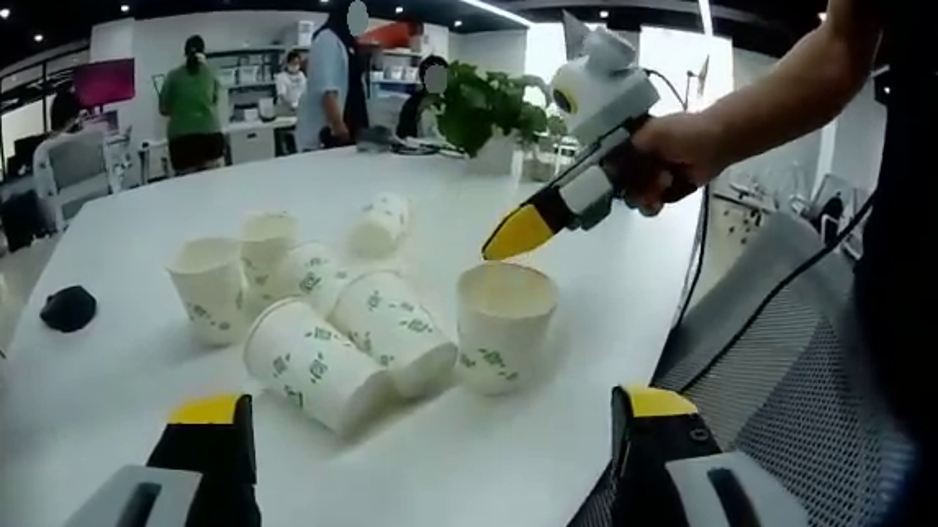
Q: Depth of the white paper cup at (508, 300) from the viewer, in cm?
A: 23.6 centimetres.
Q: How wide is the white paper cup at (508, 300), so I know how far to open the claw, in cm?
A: Probably around 5.7 centimetres.
